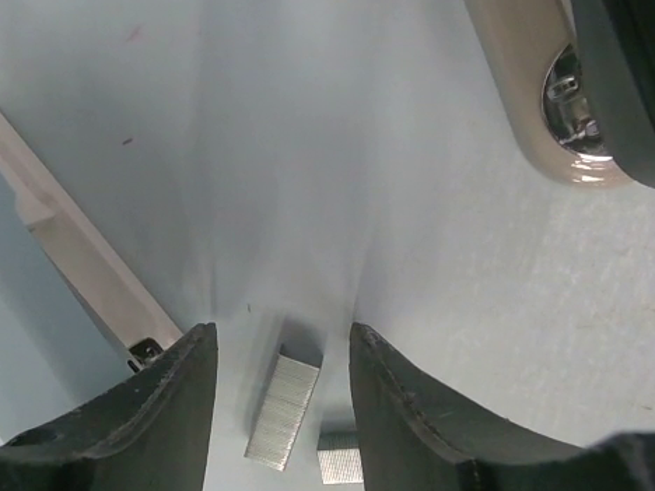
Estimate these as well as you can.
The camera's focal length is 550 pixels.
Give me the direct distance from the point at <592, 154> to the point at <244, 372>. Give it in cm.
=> Around 10.6cm.
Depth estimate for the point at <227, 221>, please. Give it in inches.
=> About 5.8in.
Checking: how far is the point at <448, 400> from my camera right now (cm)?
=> Approximately 9.2cm.
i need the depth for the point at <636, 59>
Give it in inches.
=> The point at <636, 59> sits about 3.1in away.
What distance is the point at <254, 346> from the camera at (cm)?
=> Approximately 15.6cm.
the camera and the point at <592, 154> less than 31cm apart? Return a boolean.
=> True
